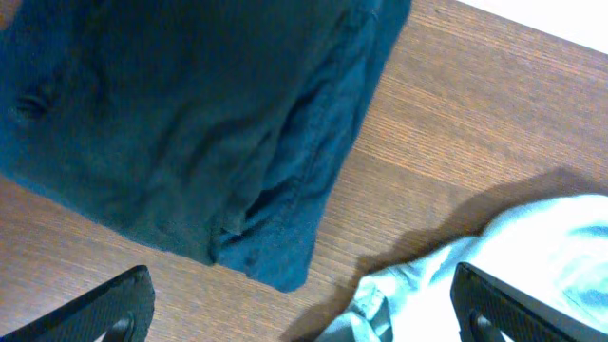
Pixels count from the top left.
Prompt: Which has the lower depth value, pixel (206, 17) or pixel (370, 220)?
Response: Pixel (206, 17).

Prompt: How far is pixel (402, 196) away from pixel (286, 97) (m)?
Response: 0.125 m.

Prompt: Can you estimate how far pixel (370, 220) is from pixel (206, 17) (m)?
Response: 0.183 m.

